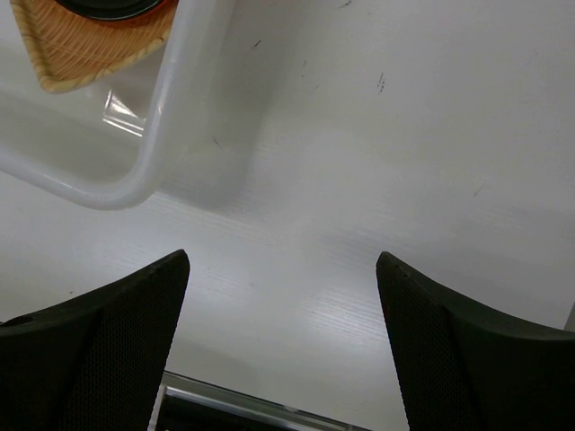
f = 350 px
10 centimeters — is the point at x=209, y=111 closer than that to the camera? no
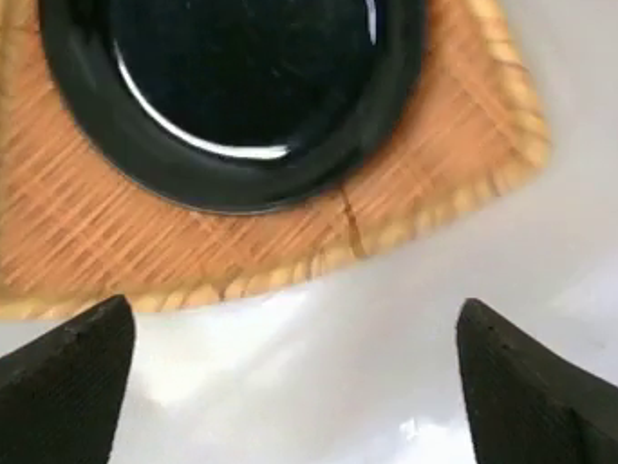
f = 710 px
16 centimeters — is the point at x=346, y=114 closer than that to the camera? no
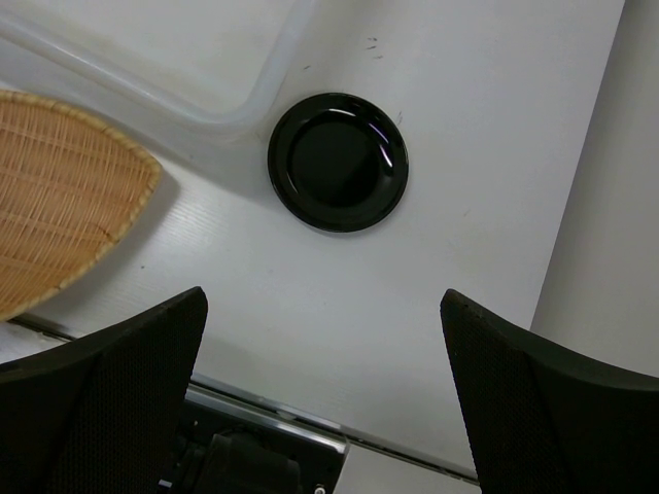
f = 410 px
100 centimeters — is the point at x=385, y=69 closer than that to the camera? yes
